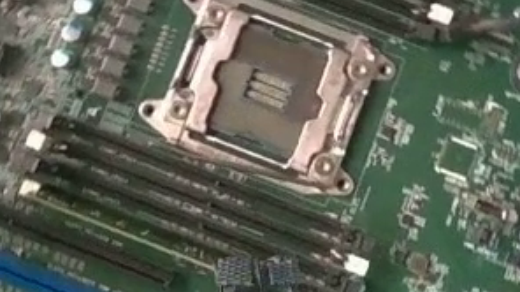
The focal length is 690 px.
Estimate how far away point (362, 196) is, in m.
0.316
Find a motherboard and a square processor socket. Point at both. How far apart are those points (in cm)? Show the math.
Motherboard: at (195, 67), depth ≈ 31.7 cm
Square processor socket: at (269, 88), depth ≈ 31.8 cm
Difference in the image plane ≈ 3.5 cm
Depth difference = 31.8 - 31.7 = 0.1 cm
Straight-line distance = √(difference in the image plane² + depth difference²) = √(3.5² + 0.1²) = 3.5 cm
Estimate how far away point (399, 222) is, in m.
0.314
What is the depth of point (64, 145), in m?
0.311
